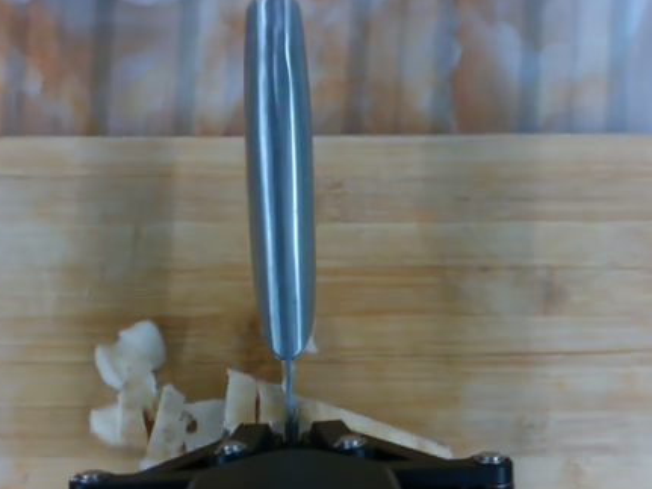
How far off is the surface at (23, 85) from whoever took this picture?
32.0 cm.
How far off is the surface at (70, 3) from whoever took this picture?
32.3 cm.
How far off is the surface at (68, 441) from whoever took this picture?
29.5 cm.
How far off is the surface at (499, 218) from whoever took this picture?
30.5 cm.
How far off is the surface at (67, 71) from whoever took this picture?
32.1 cm.
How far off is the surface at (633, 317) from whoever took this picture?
30.5 cm.
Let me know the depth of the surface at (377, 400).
29.9 cm.
